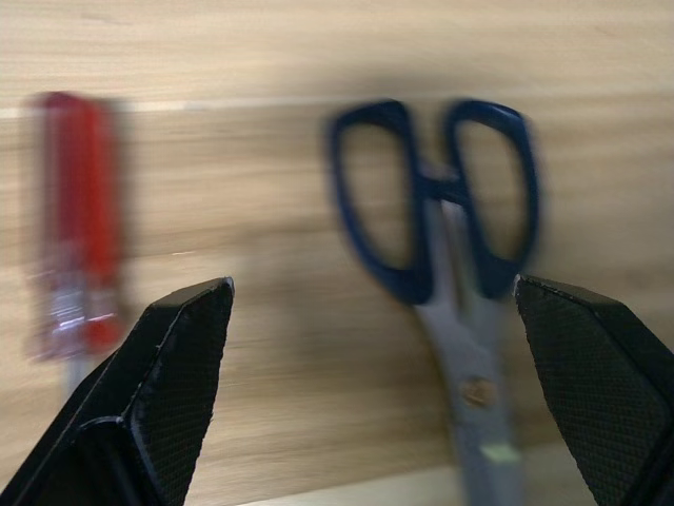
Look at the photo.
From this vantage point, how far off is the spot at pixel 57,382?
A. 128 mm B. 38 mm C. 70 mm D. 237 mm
A.
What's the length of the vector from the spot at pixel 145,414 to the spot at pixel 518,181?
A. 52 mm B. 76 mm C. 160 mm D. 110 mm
C.
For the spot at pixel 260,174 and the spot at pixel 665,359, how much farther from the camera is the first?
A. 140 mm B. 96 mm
B.
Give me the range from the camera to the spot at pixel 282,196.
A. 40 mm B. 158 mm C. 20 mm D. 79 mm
B.
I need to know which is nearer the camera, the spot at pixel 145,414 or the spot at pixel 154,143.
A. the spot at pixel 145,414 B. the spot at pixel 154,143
A.
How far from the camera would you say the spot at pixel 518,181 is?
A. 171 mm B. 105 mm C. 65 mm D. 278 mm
A.
